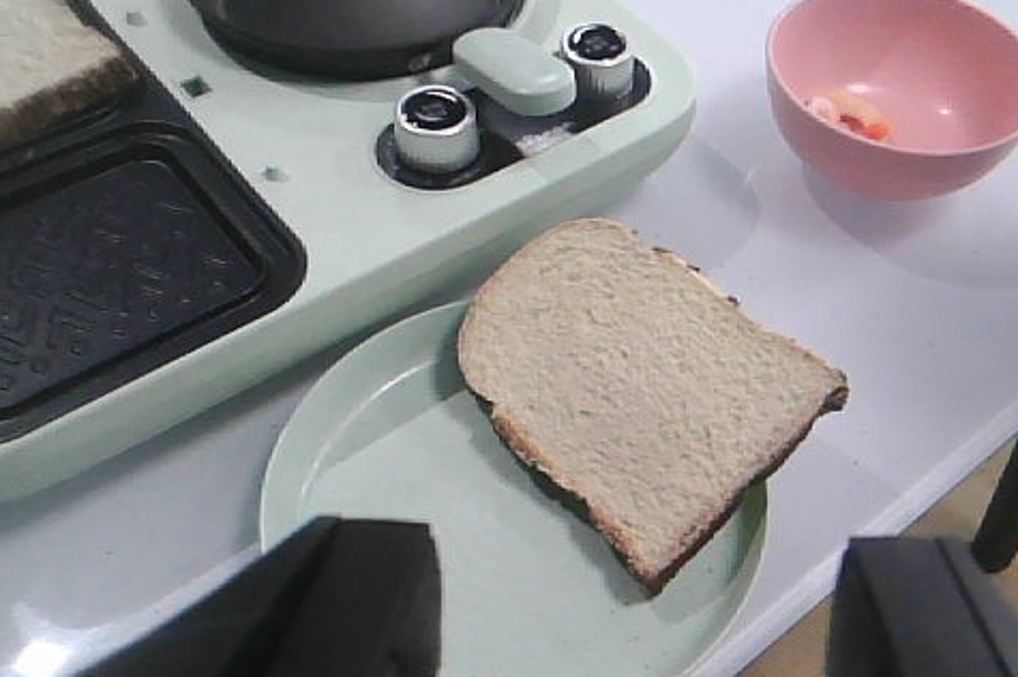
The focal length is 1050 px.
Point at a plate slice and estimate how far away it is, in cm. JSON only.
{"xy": [556, 641], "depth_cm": 37.2}
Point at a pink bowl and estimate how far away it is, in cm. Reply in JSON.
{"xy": [956, 84], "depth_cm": 54.7}
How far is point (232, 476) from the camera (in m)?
0.406
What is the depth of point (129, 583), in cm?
37.6
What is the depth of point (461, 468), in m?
0.413
